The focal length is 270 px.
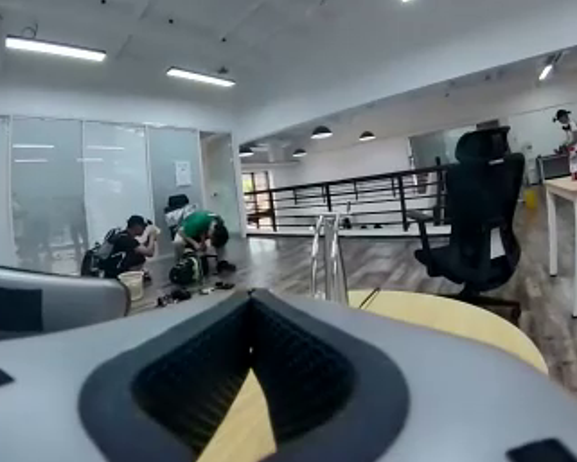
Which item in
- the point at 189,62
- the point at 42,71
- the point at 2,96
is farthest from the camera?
the point at 189,62

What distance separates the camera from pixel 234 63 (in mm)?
4541

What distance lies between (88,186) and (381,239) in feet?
15.05

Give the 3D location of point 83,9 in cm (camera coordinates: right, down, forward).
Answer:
(-279.5, -288.7, 223.4)

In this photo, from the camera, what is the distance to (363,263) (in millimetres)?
3273

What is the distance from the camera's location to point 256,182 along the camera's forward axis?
6121mm

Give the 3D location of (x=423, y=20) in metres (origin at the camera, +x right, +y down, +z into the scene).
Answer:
(2.094, -2.872, 3.011)

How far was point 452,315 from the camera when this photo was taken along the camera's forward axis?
550 mm

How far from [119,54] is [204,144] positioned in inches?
97.68

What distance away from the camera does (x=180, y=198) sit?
420.5 cm

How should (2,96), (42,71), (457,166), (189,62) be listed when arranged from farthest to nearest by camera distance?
(189,62) > (42,71) > (2,96) > (457,166)

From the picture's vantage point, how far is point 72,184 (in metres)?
3.26

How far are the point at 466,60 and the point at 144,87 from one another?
206.87 inches

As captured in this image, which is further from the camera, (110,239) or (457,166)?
(110,239)

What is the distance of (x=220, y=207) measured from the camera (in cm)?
562.7

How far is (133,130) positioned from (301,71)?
10.638 feet

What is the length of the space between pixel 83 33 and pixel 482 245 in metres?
5.20

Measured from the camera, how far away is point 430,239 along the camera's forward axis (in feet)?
12.49

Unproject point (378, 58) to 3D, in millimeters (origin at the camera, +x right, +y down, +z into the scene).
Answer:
(1483, -2565, 3576)

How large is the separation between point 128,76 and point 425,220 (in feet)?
16.30

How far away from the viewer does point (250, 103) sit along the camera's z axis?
17.390 ft

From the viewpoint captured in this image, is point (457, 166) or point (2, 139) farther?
point (2, 139)

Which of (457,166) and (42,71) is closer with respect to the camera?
(457,166)
